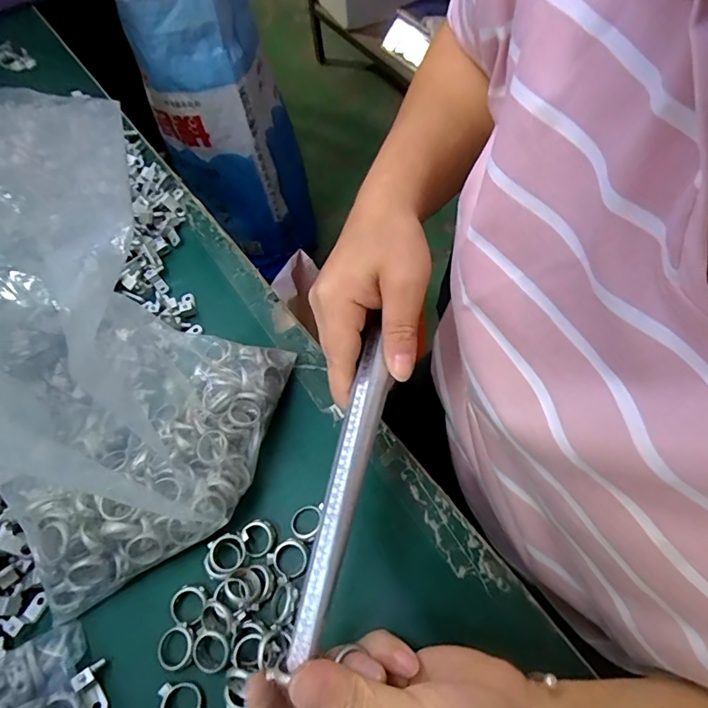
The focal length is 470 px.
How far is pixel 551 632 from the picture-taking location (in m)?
0.251

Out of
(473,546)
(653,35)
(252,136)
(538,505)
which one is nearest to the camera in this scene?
(653,35)

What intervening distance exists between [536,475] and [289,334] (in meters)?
0.209

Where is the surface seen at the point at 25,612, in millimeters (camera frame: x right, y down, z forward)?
(-194, 153, 282)

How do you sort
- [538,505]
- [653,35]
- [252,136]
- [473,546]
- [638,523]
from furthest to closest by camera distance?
1. [252,136]
2. [473,546]
3. [538,505]
4. [638,523]
5. [653,35]

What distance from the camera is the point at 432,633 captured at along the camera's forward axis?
25.7 cm

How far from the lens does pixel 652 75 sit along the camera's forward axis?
14.5 cm

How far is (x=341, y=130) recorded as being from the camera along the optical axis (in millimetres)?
1488

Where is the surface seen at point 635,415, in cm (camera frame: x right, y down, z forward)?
(10.7, 2.3, 17.5)

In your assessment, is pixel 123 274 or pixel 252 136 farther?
pixel 252 136

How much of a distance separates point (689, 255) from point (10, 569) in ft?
1.218

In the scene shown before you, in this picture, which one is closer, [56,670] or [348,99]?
[56,670]

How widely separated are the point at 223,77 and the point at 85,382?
68.3cm

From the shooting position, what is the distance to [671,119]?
0.460ft

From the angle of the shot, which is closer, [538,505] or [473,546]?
[538,505]

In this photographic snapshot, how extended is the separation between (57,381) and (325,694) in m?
0.267

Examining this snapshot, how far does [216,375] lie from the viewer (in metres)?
0.334

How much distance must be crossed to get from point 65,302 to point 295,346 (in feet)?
0.561

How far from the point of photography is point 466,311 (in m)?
0.252

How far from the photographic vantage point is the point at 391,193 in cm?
27.7

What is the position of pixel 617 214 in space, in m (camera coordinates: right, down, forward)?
(0.094, -0.050, 0.165)

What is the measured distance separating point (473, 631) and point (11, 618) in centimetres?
26.5

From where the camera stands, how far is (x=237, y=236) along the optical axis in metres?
1.169
